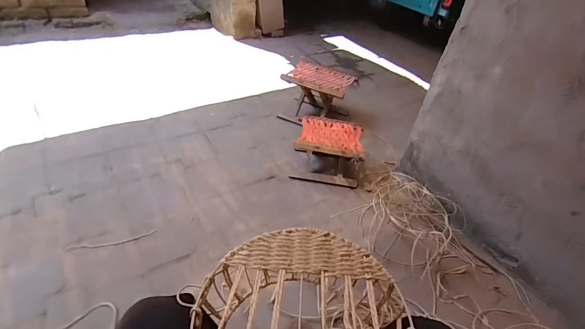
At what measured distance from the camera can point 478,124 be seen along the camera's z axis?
3.729 feet

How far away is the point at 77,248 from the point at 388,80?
2.09 metres

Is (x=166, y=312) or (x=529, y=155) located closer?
(x=166, y=312)

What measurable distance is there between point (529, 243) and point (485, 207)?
0.567 ft

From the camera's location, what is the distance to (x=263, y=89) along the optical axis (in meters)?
1.97

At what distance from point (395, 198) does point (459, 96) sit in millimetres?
462

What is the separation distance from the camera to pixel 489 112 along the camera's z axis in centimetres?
109.3

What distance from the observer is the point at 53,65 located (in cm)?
198.5

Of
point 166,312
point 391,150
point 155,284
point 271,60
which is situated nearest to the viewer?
point 166,312

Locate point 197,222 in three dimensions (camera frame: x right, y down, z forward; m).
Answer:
(-0.328, 0.199, 1.144)

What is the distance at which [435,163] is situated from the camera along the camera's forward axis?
4.298 ft

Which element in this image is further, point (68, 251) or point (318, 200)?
point (318, 200)

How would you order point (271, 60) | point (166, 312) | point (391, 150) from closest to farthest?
point (166, 312), point (391, 150), point (271, 60)

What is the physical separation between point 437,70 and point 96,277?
1.28 metres

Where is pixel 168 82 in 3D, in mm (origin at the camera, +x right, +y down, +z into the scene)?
(-756, -499, 2019)

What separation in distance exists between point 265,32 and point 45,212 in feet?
6.85

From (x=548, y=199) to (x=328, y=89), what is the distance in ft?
3.12

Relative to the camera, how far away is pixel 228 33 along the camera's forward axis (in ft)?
8.55

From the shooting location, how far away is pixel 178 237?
108.9 cm

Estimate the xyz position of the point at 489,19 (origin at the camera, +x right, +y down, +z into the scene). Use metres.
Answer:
(0.582, -0.429, 0.979)

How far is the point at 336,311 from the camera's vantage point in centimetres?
94.6

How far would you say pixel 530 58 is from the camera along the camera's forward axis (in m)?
0.95
